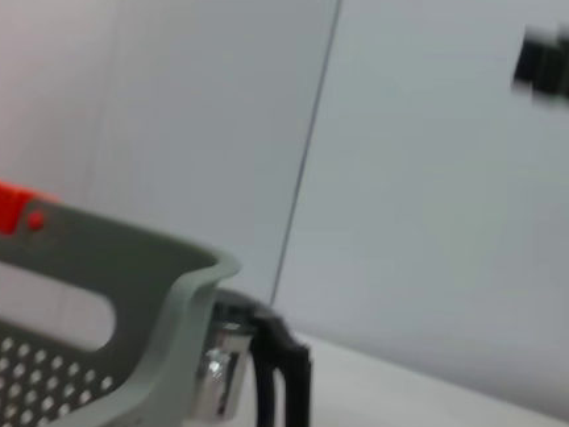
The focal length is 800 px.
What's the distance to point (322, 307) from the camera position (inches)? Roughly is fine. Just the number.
38
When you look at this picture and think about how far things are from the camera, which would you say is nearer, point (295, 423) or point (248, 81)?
point (295, 423)
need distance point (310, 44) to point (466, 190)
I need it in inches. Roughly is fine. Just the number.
10
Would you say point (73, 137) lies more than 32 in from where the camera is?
No.
